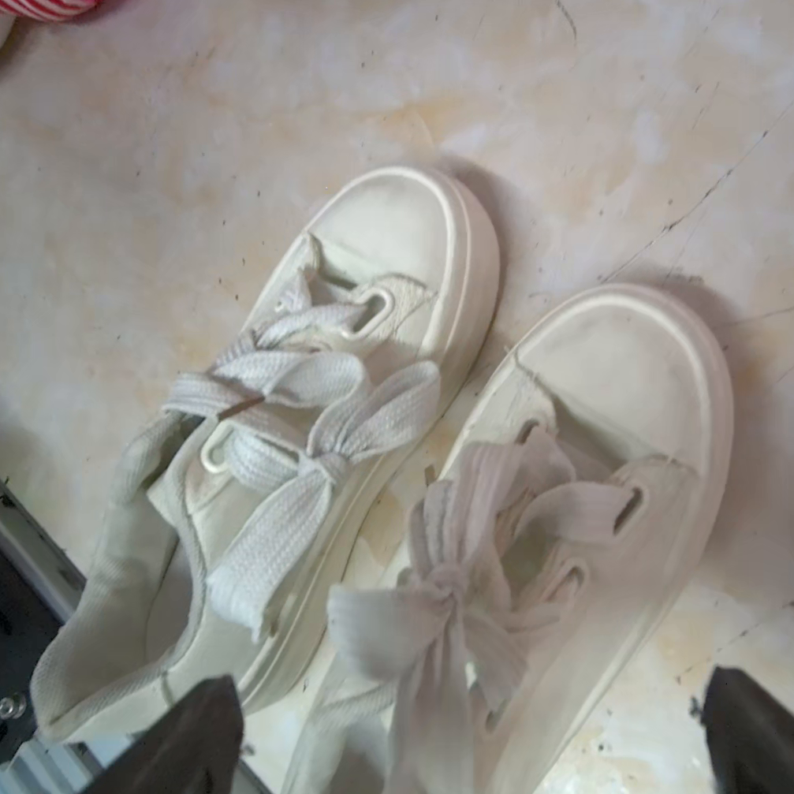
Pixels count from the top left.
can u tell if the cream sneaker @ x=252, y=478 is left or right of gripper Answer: left
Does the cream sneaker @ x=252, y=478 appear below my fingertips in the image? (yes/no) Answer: No.
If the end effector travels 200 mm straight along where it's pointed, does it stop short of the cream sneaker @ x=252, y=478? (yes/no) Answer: No.
